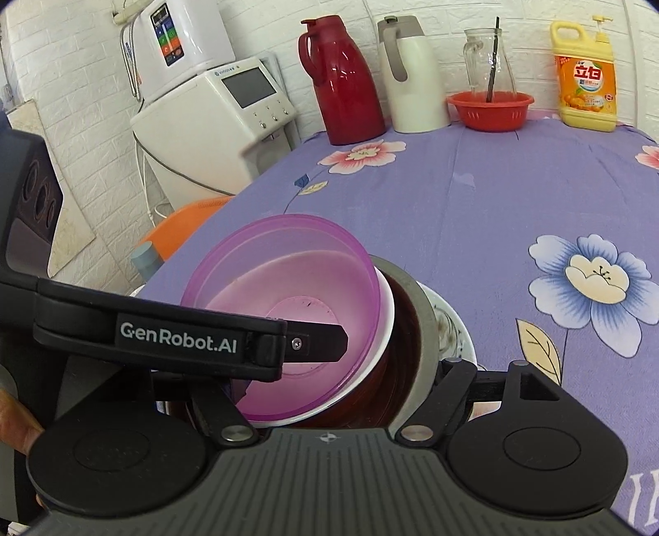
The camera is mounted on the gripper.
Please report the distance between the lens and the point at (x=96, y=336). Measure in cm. 6.1
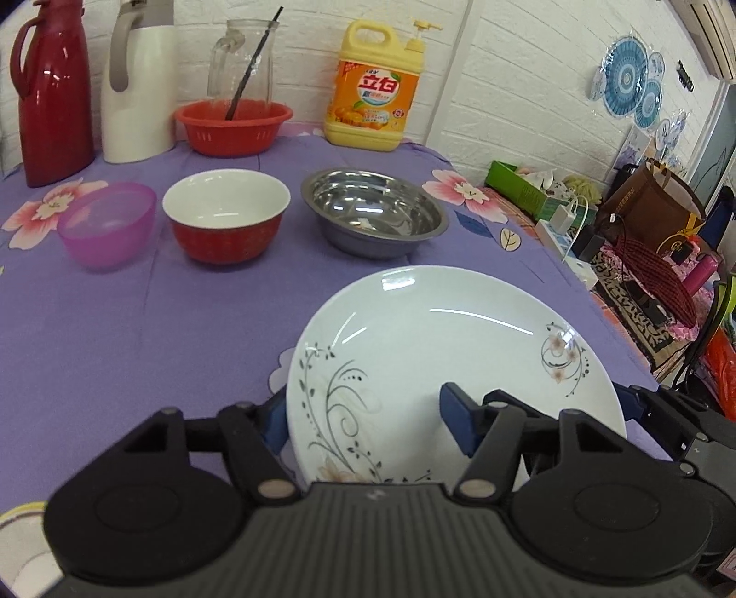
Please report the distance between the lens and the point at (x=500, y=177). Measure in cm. 80.6
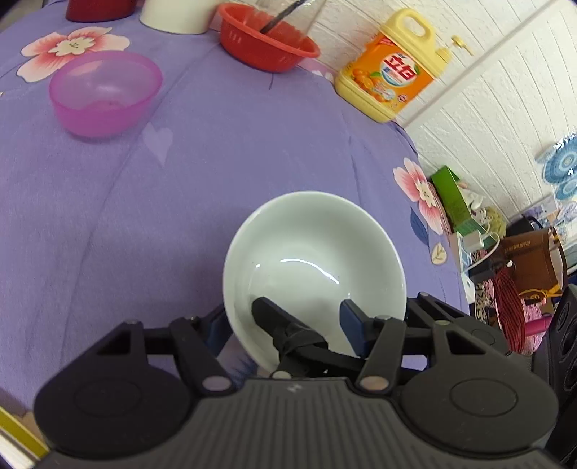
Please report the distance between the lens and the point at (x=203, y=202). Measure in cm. 19.6
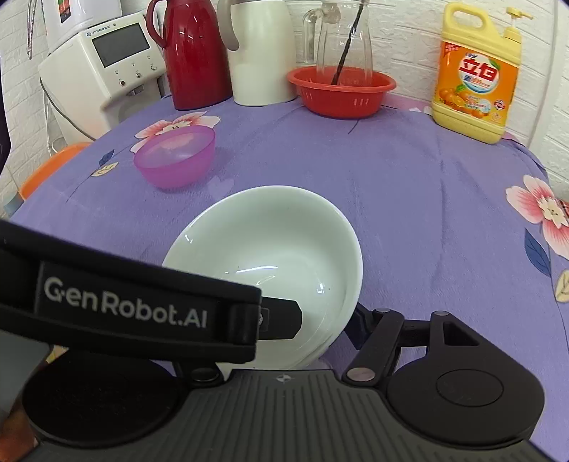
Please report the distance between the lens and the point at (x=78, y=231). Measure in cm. 24.6
